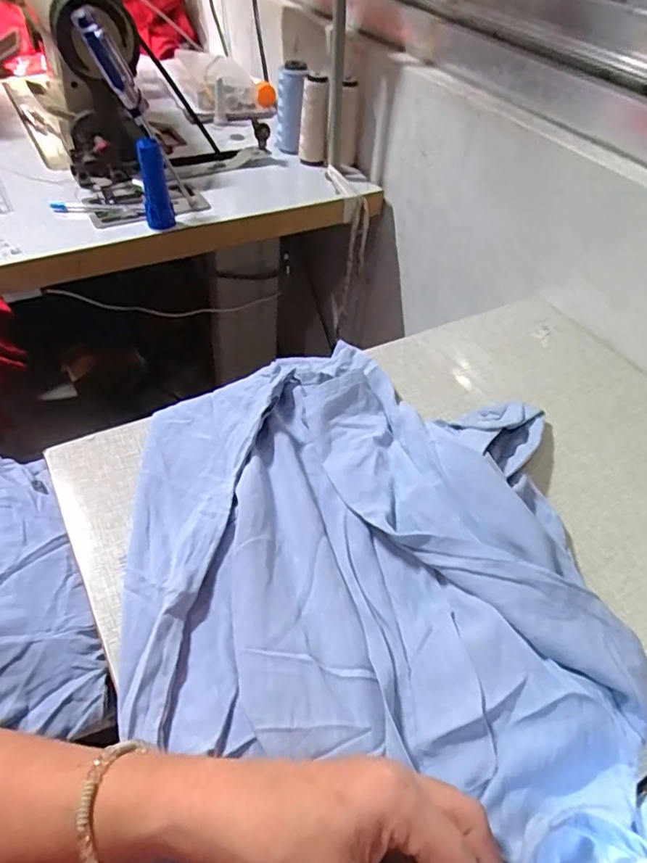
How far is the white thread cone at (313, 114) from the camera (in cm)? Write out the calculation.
Opposite edges: (318, 74), (311, 165)
Actual size ≈ 13.2 cm
Size in pixels = √((318 − 311)² + (165 − 74)²) = 91 px
Focal length ≈ 550 px
Depth = focal length × actual size ÷ size in pixels = 550 × 13.2 ÷ 91 = 79.8 cm
